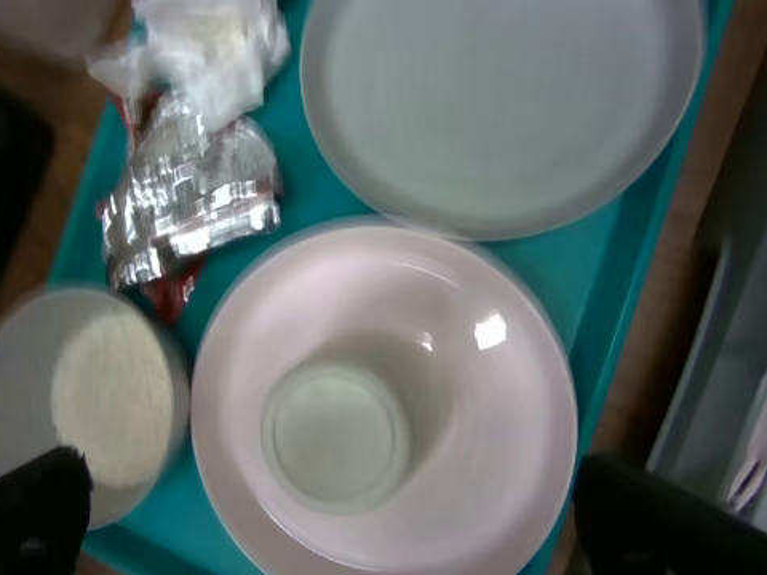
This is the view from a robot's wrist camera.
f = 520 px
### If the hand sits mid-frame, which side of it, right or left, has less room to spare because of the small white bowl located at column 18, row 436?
left

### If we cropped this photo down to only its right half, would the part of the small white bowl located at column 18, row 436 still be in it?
no

